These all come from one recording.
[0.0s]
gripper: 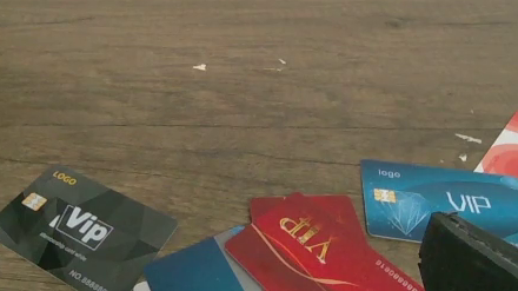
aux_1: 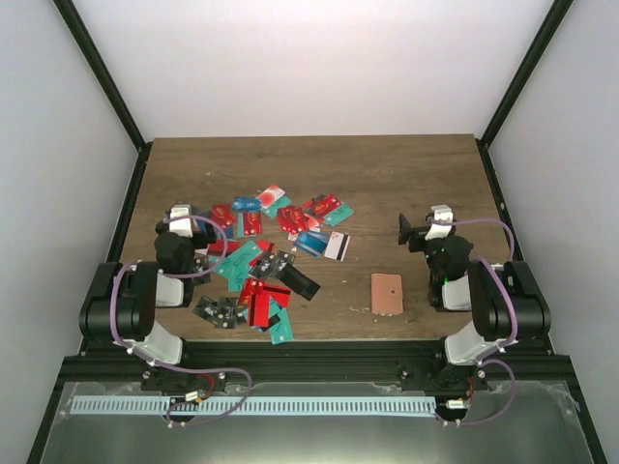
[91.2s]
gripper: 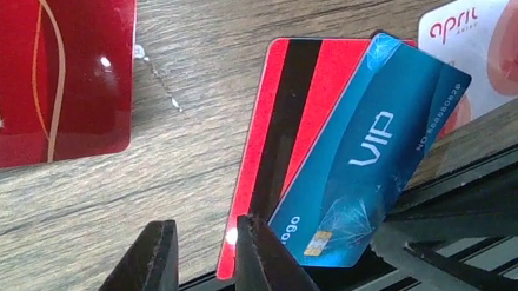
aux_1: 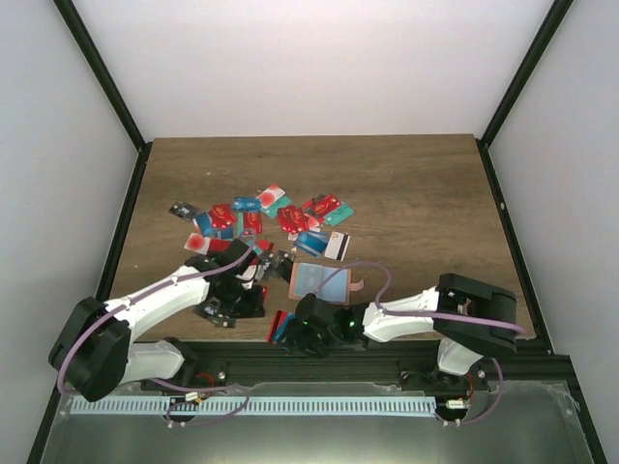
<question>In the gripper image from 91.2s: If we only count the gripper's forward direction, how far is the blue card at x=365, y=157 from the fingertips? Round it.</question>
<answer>6 centimetres</answer>
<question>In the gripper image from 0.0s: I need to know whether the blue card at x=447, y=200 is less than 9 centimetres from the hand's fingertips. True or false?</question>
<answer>false</answer>
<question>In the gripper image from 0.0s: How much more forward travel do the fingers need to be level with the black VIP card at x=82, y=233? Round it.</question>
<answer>10 centimetres</answer>
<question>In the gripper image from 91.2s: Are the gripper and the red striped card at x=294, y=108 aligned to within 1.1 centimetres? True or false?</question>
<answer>false</answer>
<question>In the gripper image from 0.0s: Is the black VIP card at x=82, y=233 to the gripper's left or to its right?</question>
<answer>left</answer>
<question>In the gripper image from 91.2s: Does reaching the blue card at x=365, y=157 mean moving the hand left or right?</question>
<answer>right</answer>
